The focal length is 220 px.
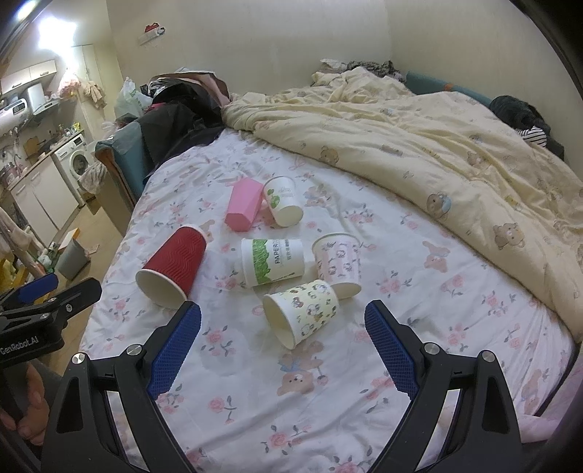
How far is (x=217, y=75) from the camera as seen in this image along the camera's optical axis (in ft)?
3.95

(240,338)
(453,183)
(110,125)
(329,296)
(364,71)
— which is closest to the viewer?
(329,296)

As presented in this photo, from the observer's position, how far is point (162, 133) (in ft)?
2.23

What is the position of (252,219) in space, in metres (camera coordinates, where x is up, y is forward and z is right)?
(0.041, 0.404, -0.054)

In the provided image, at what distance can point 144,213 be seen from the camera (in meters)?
0.48

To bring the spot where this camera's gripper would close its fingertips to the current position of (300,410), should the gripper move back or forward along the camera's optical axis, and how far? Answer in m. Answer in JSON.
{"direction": "forward", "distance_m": 0.062}

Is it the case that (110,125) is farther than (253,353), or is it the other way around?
(110,125)

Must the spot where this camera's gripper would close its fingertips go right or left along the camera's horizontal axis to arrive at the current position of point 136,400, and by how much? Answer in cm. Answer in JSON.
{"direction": "left", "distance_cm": 4.6}

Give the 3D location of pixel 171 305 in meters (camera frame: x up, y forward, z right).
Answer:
(-0.096, 0.300, -0.167)

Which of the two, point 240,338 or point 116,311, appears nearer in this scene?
point 240,338

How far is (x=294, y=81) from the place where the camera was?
1291 mm

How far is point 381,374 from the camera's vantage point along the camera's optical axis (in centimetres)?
20.6

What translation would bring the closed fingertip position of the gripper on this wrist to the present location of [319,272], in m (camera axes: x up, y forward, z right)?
(-0.003, 0.158, 0.047)

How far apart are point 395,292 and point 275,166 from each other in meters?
0.44

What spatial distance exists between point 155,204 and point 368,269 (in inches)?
20.11

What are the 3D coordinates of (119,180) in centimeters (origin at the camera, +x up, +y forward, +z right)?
(17.8, 50.1, -46.7)

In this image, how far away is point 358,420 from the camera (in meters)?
0.17

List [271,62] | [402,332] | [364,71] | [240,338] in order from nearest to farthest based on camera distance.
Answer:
1. [402,332]
2. [240,338]
3. [364,71]
4. [271,62]

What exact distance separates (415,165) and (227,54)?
1.51 metres

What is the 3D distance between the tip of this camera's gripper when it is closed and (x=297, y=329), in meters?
0.10

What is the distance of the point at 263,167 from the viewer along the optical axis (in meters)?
0.58

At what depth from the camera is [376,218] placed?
15.04 inches

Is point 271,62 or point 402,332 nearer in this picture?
point 402,332

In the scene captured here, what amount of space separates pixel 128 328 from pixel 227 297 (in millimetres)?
180

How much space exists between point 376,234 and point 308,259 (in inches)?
4.92

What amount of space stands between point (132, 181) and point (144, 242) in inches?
10.30

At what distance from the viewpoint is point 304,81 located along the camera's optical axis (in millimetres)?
1288
